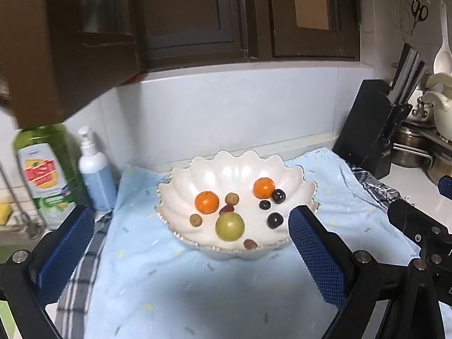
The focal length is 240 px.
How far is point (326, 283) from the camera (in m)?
0.066
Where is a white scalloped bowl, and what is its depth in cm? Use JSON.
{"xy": [234, 174], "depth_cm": 50.6}
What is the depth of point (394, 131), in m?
0.393
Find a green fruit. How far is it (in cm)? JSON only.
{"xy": [229, 226], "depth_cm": 35.1}
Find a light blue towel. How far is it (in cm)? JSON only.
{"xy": [194, 301], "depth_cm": 26.8}
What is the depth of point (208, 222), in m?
0.407
